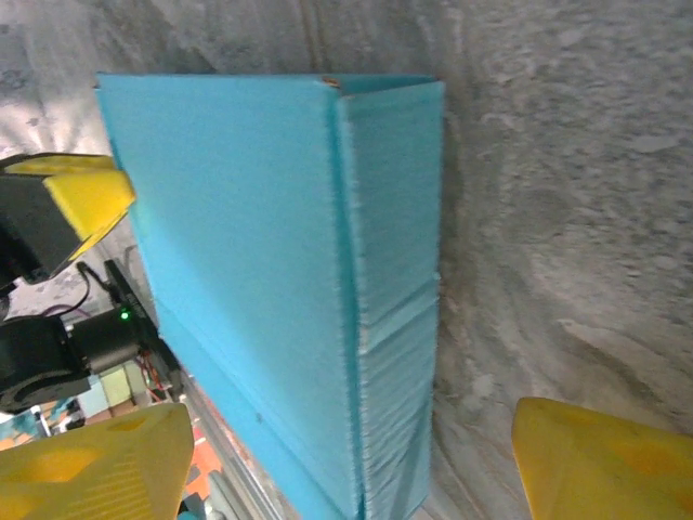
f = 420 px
- Work out how far pixel (x=513, y=407) is from the camera's viewpoint. I need it in cm. No need to be exact.
- 11 cm
- Pixel (x=611, y=28) is less than 3.2 cm from camera, true? Reply YES or NO.
- NO
- Can you tell me whether pixel (x=223, y=113) or pixel (x=550, y=464) is closer to the camera?
- pixel (x=550, y=464)
- i need the depth for pixel (x=604, y=191)
I need it in cm. No need to be exact.
- 8 cm
- how much farther is pixel (x=93, y=328) compared to pixel (x=330, y=476)
I need it in cm. No need to be exact.
- 32 cm
